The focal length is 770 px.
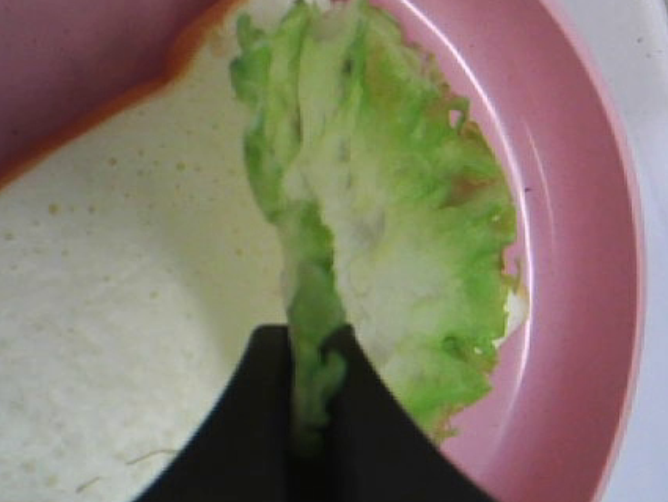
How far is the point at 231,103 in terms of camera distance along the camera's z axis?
15.0cm

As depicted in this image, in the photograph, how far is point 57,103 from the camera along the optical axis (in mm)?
156

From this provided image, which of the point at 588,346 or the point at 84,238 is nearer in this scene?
the point at 84,238

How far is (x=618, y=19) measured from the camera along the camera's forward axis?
8.83 inches

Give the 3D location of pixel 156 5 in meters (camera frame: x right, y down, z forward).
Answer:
(-0.038, -0.052, 0.160)

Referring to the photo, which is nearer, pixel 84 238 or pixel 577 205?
pixel 84 238

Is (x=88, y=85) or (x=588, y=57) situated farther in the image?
(x=588, y=57)

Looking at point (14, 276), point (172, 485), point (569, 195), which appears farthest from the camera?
point (569, 195)

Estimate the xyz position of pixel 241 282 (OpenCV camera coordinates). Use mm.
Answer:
(-19, 6, 159)

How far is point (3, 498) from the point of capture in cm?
15.1

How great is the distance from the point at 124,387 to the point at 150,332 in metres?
0.012

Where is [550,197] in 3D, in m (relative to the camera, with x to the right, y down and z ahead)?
(0.057, -0.014, 0.207)

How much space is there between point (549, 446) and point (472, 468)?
2.1cm

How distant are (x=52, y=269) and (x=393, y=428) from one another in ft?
0.270

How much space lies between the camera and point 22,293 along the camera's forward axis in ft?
0.470

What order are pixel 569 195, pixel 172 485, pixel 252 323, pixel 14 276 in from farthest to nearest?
pixel 569 195 → pixel 252 323 → pixel 14 276 → pixel 172 485

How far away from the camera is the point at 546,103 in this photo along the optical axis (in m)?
0.192

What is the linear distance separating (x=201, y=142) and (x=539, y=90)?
0.291 ft

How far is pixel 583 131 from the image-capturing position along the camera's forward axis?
19.3 cm

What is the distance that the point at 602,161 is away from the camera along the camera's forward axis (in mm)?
195

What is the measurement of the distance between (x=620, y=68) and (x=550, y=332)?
8.0 cm

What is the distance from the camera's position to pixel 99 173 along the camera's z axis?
14.3cm

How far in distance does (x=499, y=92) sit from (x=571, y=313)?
0.207ft
